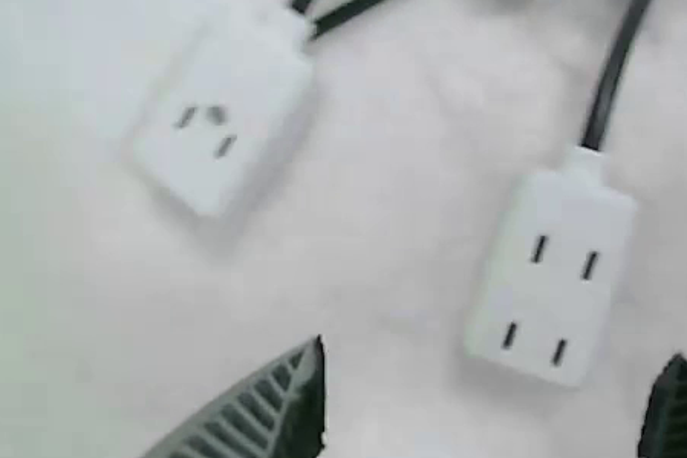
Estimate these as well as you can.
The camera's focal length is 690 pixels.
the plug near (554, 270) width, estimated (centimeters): 2.8
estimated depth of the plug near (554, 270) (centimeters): 15.5
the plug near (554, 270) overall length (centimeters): 5.3
